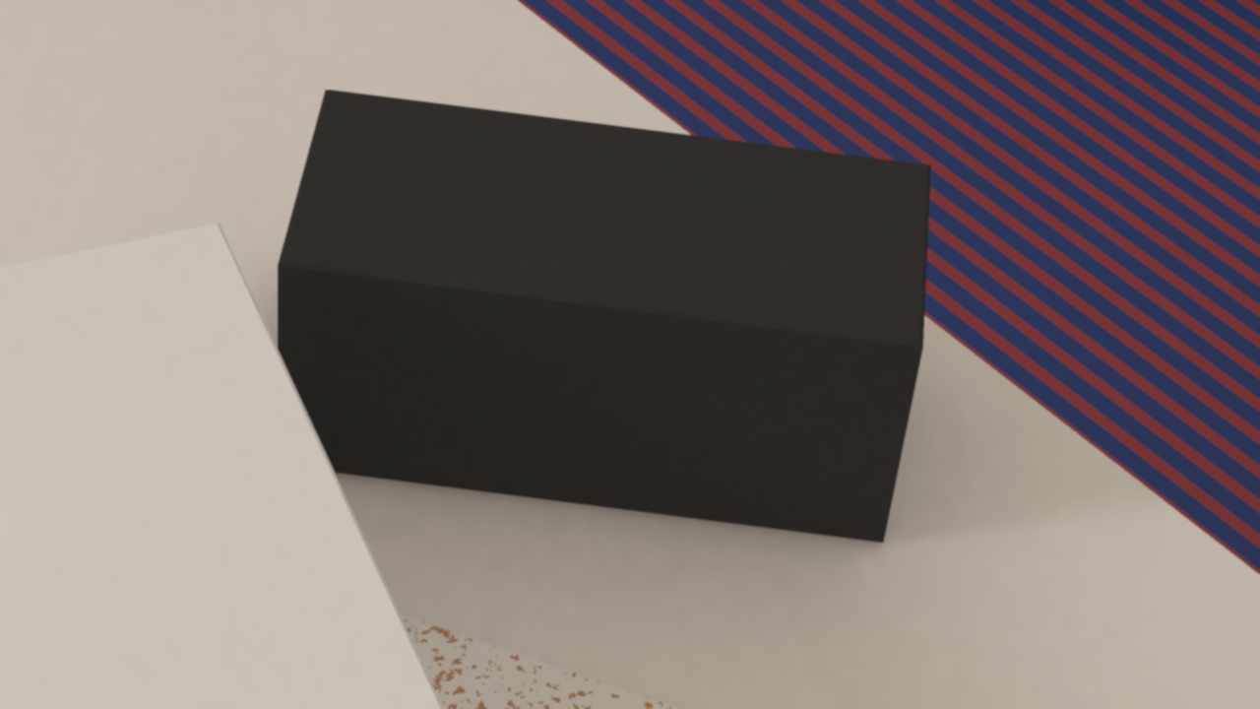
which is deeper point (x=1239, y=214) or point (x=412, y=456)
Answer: Point (x=1239, y=214).
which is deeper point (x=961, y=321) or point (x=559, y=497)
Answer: Point (x=961, y=321).
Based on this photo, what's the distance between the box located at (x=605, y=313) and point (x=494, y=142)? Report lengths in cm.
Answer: 5.5 centimetres.
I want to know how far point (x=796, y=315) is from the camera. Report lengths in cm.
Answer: 63.9 centimetres.
